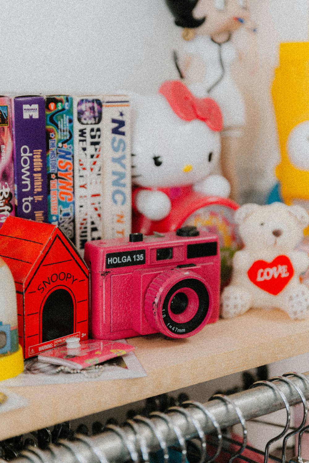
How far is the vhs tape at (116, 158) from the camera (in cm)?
81.5
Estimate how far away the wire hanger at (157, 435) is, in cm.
65.5
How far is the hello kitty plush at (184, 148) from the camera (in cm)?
83.6
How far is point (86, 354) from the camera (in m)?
0.720
